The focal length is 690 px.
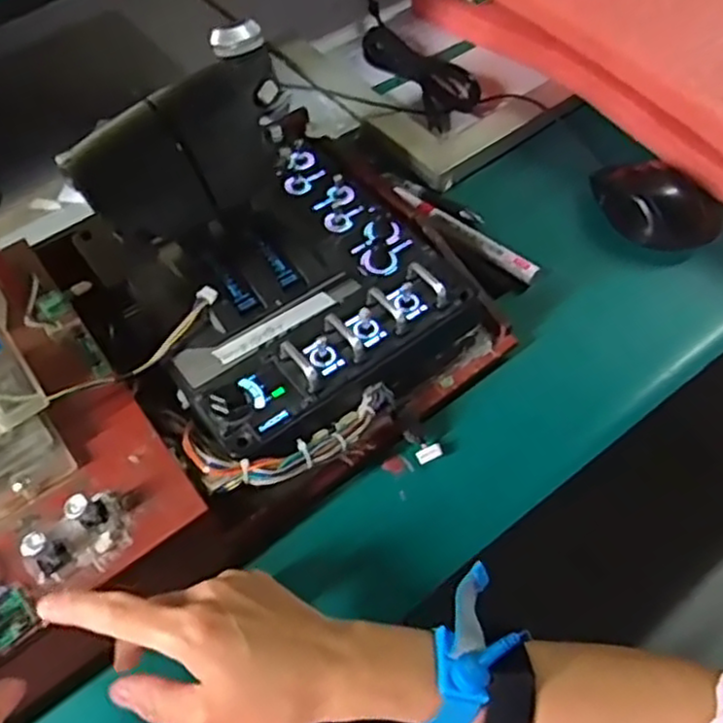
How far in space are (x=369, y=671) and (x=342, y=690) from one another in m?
0.015

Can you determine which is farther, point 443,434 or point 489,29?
point 489,29

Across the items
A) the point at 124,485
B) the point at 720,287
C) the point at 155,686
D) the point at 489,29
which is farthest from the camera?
the point at 489,29

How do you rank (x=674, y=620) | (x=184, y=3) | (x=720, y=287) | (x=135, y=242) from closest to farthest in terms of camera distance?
1. (x=135, y=242)
2. (x=720, y=287)
3. (x=184, y=3)
4. (x=674, y=620)

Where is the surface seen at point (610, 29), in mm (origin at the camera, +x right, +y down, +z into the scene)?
(195, -259, 527)

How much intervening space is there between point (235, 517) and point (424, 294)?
0.175 m

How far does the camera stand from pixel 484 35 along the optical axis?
0.667 metres

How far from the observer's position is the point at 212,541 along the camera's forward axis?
40.7 centimetres

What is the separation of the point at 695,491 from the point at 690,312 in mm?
1043

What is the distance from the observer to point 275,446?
38.5cm

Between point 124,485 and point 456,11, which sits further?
point 456,11

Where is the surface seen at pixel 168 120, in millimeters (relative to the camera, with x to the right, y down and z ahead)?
(-116, -147, 420)

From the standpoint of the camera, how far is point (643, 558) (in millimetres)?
1519

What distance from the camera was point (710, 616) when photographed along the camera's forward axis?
59.09 inches

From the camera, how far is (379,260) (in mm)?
445

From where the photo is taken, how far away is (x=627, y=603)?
1565 mm

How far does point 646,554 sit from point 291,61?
1.306m

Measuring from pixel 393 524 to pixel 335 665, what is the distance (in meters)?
0.126

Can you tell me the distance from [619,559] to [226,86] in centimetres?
143.5

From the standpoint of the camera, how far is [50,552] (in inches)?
13.55

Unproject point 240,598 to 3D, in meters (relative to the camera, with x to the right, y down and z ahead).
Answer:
(-0.054, 0.106, 0.317)

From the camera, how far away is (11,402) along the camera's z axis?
36.0 centimetres
